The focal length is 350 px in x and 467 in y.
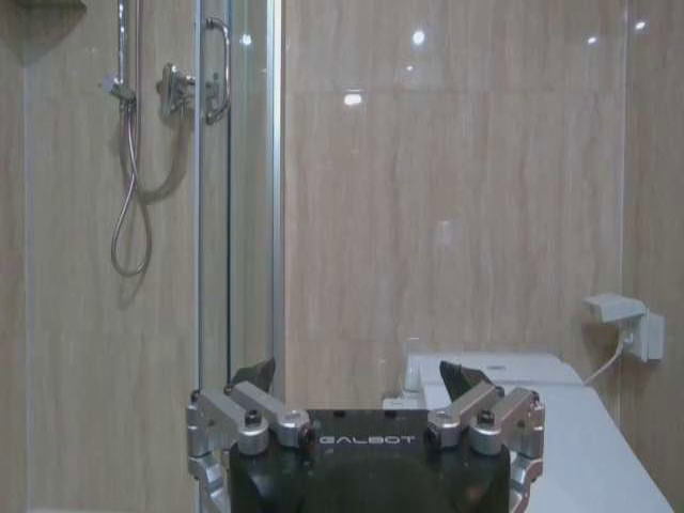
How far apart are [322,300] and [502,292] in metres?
0.551

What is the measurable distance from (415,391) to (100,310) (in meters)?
1.021

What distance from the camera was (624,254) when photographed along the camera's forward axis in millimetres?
1029

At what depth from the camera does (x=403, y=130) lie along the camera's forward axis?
1.094m

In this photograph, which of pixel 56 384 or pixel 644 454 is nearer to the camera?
pixel 644 454

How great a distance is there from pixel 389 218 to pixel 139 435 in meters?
0.956

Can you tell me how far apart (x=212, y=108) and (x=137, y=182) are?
23.36 inches

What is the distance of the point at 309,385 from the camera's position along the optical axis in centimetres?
107.2

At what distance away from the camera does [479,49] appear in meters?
1.084

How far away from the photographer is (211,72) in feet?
2.366

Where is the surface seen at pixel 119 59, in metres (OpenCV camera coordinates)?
(-0.722, -0.480, 1.114)

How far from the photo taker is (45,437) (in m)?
1.129

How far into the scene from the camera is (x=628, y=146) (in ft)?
3.382

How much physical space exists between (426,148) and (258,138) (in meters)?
0.513

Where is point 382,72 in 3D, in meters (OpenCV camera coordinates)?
(0.121, -0.445, 1.103)

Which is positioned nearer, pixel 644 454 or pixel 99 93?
pixel 644 454

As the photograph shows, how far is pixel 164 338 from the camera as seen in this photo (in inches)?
44.15

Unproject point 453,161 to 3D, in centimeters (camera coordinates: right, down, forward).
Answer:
(34.1, -22.5, 107.7)

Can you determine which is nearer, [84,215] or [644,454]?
[644,454]

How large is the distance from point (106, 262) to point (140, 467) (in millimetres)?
512

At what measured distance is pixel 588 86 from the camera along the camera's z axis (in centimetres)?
105.2
